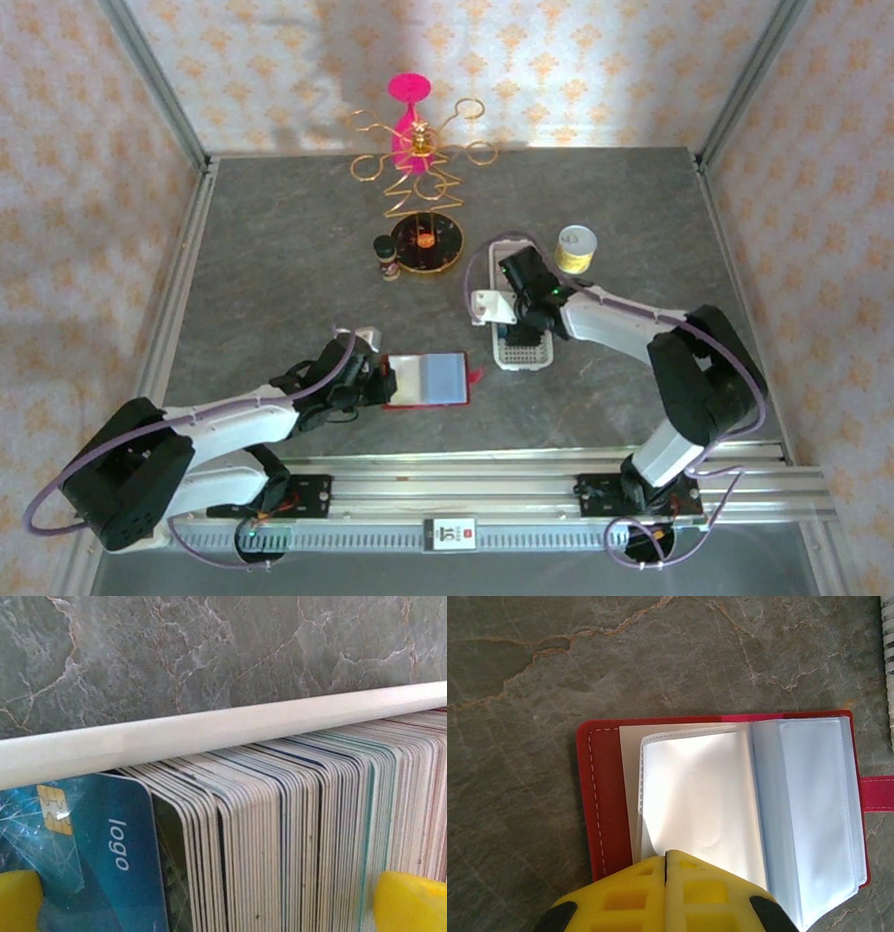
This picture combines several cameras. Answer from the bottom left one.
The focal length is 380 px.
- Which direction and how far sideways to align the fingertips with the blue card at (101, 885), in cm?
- 2.1 cm left
